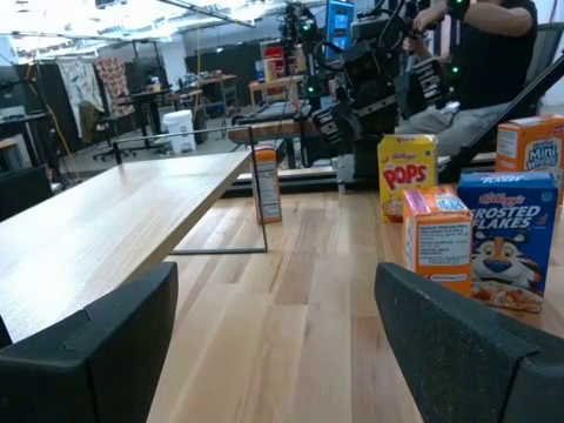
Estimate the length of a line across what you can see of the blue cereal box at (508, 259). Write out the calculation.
True size ≈ 12.5 cm
Edge pixels: (508, 173), (508, 308)
Size in pixels = 308 - 173 = 135 px
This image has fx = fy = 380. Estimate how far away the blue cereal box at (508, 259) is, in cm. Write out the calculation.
Depth = focal length * true size / size in pixels = 380 * 12.5 / 135 = 35.2 cm
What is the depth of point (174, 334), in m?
0.40
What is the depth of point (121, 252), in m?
0.25
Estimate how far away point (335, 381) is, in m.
0.31
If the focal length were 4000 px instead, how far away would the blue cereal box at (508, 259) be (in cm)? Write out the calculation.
Depth = focal length * true size / size in pixels = 4000 * 12.5 / 135 = 370.4 cm
